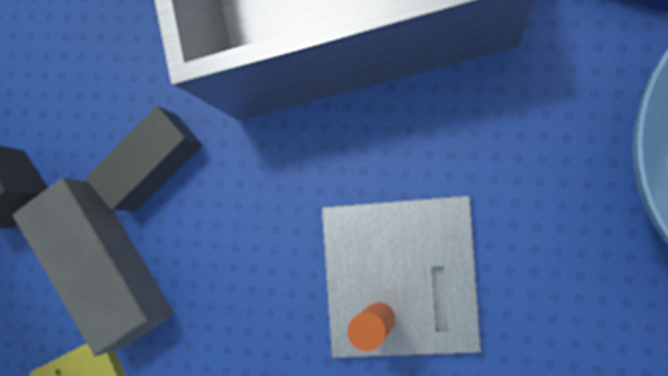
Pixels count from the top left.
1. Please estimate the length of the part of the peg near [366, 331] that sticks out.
5.0 cm
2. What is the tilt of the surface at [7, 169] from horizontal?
90 deg
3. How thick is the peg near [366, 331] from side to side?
2.2 cm
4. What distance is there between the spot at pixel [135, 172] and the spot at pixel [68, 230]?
5.8 cm
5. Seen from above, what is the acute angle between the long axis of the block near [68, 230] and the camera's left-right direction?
57 deg
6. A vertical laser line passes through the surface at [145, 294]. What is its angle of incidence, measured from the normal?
90 deg
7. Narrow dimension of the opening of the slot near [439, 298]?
0.8 cm
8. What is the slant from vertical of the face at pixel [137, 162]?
90 deg
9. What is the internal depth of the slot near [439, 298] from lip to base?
0.7 cm
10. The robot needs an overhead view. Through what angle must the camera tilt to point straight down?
15 deg
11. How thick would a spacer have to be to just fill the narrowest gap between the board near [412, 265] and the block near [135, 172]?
10.0 cm
